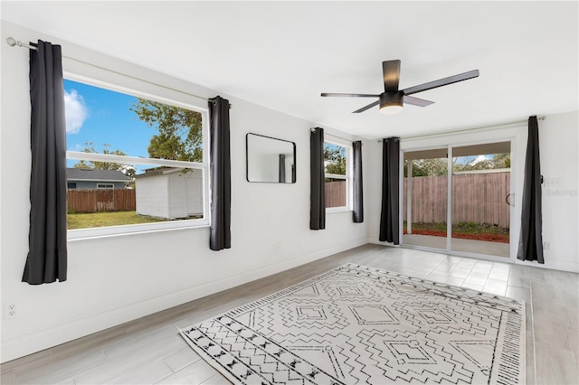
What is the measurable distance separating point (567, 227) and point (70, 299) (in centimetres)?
634

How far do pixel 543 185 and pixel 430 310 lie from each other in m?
3.32

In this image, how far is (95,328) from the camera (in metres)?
2.30

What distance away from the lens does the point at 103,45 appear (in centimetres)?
227

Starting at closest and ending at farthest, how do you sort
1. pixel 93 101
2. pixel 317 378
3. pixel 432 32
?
pixel 317 378
pixel 432 32
pixel 93 101

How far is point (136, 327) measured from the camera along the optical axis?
7.84 feet

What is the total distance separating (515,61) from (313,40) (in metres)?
1.93

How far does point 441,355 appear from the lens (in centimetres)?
198

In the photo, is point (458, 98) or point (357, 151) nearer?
point (458, 98)

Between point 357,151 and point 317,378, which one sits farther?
point 357,151

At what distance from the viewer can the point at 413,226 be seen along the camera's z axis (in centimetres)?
618

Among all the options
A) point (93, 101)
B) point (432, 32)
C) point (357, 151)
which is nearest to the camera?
point (432, 32)

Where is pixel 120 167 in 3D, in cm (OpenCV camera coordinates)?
(-162, -24, 259)

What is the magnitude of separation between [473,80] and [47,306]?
4.49 metres

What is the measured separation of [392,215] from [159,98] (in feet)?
15.7

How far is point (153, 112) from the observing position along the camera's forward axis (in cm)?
284

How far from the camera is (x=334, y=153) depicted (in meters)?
5.40

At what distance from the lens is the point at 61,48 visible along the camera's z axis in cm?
208

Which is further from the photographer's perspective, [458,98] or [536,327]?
[458,98]

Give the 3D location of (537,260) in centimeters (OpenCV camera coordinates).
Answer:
(389, 107, 423)

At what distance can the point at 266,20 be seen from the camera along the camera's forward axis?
1935mm

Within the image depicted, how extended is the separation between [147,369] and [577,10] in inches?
149

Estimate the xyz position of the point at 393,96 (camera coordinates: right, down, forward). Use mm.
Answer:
(1013, -934, 2613)
